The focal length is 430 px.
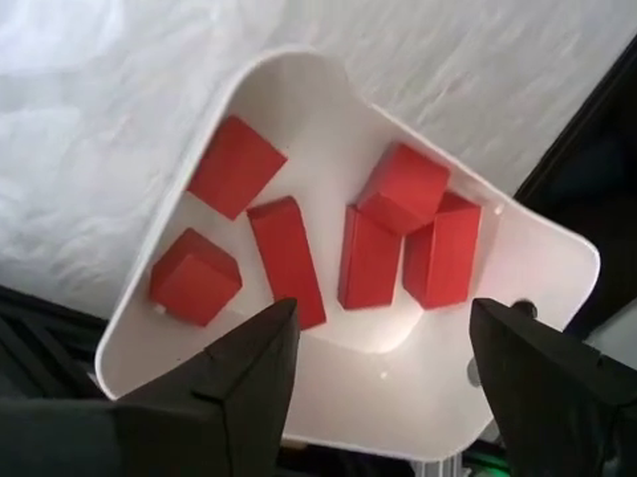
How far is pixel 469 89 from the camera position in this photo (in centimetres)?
23.3

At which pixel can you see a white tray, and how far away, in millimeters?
(542, 265), 212 millimeters

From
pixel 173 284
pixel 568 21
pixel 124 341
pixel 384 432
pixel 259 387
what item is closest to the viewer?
pixel 259 387

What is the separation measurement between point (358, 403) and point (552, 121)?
0.203 metres

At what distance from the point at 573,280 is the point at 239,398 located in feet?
0.623

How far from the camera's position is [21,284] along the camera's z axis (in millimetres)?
207

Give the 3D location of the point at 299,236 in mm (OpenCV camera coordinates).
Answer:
(-9, -1, 215)

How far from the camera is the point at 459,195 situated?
0.734 feet

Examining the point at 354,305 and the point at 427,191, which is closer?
the point at 427,191

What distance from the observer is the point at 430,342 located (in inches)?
10.28

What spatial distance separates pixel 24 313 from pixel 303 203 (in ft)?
0.452

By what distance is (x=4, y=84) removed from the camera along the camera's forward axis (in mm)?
174

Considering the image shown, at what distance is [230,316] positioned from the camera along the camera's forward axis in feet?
0.752

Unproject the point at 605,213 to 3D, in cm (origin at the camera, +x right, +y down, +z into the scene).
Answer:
(37.5, -3.2, 54.3)

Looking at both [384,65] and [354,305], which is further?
[354,305]

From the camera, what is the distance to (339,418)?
0.205 metres

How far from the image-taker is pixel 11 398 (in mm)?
175

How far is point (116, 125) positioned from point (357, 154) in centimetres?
11.5
